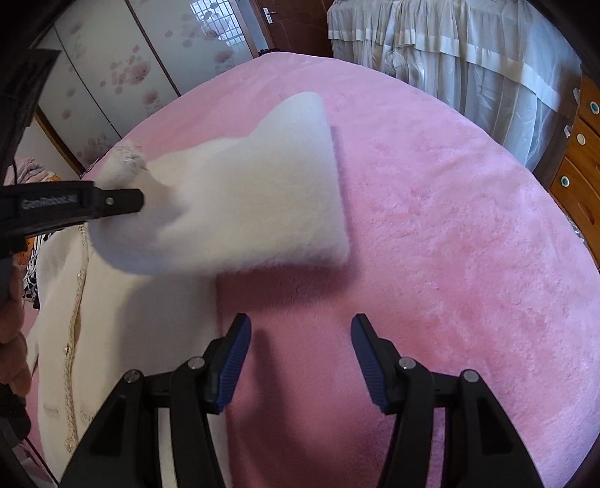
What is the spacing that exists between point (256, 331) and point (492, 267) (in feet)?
0.496

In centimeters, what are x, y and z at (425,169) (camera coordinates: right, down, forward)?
(10.2, -7.3, 15.8)

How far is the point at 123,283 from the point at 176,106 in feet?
3.236

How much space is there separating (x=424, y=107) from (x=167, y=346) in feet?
1.169

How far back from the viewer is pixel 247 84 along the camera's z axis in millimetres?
470

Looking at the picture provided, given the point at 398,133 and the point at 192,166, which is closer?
the point at 398,133

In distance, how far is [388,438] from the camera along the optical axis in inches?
3.23

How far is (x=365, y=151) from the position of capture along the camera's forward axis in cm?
18.4

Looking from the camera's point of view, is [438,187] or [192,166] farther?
[192,166]

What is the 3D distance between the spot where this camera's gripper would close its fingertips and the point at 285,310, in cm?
1.3

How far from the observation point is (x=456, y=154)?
6.25 inches

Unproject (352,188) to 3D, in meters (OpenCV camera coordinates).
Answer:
(0.040, -0.053, 0.166)

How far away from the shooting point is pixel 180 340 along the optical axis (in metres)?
0.136

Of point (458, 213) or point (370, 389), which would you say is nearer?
point (370, 389)

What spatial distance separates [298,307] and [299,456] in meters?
0.088

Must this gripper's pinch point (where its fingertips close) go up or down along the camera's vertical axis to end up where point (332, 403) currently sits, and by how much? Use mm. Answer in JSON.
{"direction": "down", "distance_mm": 37}

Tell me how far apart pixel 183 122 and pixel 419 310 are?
0.638 metres

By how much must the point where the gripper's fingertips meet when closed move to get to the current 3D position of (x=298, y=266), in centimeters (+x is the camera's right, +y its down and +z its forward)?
(-0.3, -3.2, 1.7)

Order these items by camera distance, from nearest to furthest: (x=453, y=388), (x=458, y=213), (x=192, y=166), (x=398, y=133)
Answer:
1. (x=453, y=388)
2. (x=458, y=213)
3. (x=398, y=133)
4. (x=192, y=166)

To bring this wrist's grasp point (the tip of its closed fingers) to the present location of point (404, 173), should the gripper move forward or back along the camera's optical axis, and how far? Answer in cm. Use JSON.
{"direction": "forward", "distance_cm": 3.1}

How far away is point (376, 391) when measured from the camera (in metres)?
0.072

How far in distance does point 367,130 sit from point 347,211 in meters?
0.112

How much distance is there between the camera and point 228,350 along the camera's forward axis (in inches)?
3.38

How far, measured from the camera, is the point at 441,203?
0.139 metres

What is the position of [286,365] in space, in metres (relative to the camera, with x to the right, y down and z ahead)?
(-0.008, 0.058, 0.116)

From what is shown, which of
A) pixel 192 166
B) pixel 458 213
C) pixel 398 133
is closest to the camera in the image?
pixel 458 213

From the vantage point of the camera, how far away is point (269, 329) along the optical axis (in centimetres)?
13.0
